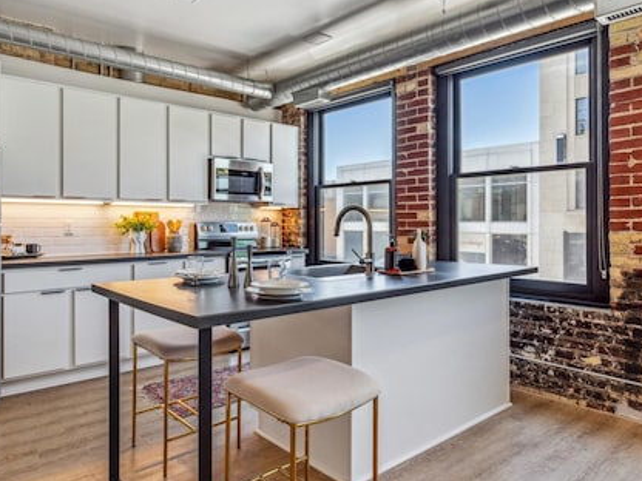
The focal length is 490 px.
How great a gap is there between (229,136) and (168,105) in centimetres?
75

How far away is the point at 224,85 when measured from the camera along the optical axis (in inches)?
179

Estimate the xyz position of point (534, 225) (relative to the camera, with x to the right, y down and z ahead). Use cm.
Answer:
(158, -12, 392)

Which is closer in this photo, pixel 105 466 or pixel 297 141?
pixel 105 466

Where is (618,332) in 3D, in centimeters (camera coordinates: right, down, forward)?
(183, 56, 340)

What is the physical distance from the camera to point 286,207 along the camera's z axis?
5698 mm

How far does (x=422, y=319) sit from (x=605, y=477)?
1.08 m

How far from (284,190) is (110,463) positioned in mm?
3694

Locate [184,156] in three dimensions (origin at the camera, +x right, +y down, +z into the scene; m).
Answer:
(-1.32, -0.81, 4.50)

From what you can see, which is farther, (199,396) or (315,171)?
(315,171)

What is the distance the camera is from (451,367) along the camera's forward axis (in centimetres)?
299

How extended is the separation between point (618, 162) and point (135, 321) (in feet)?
12.0

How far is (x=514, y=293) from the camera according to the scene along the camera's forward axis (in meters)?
3.95

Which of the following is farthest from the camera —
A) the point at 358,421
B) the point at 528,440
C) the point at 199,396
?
the point at 528,440

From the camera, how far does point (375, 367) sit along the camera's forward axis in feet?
8.19

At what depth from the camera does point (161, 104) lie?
4293 mm

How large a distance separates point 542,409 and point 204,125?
11.8 ft

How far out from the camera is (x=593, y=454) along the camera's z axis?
2868 millimetres

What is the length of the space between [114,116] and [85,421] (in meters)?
2.47

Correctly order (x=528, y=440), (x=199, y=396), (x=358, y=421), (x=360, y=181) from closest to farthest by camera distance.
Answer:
(x=199, y=396)
(x=358, y=421)
(x=528, y=440)
(x=360, y=181)

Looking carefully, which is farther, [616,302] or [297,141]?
[297,141]

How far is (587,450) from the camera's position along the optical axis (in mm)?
2900

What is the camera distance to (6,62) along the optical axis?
363cm
